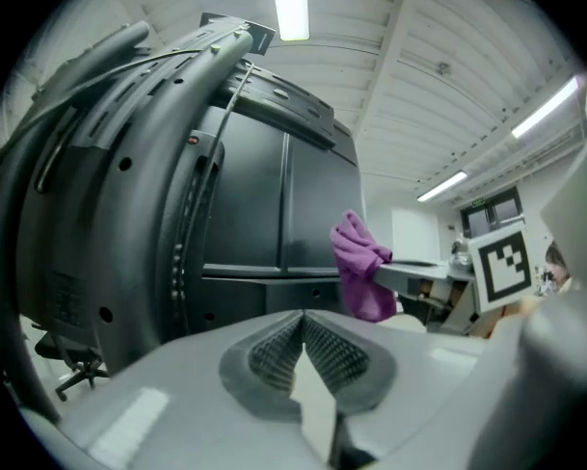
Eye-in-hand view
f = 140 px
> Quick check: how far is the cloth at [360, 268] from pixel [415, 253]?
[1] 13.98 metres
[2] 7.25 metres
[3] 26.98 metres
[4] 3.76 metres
4
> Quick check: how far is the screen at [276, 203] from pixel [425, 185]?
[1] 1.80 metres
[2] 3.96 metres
2
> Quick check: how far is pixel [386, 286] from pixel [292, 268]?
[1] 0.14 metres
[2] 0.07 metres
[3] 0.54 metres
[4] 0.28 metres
1
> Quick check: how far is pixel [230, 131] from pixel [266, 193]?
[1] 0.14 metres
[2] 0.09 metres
1
